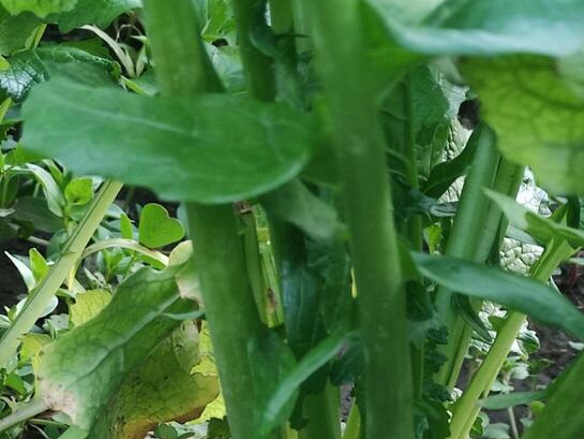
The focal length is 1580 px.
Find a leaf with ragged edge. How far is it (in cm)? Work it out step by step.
Location: (169, 140)
Endpoints: (24, 120), (307, 157)
Apparent span = √((307 - 24)² + (157 - 120)²) = 285 px
Actual span ≈ 7.4 cm
Distance from the camera = focal length × actual span / apparent span = 1580 × 7.4 / 285 = 41.0 cm
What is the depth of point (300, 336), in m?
0.49
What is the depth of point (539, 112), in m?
0.43
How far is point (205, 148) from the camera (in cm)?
41.2
